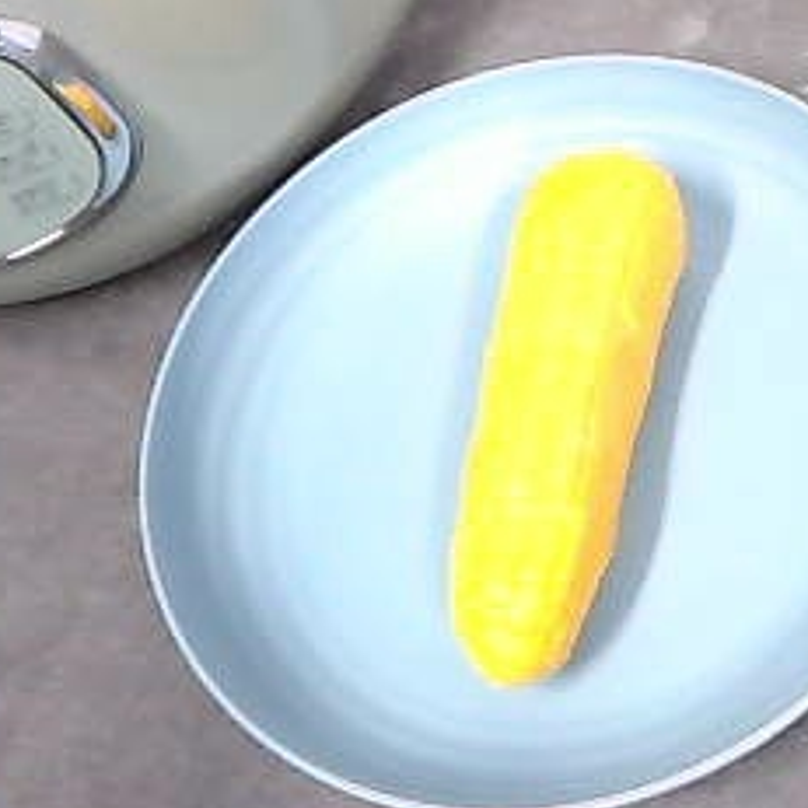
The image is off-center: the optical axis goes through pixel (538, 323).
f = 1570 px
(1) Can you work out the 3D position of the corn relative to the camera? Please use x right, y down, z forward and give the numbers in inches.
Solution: [0.3, 0.8, 13.6]
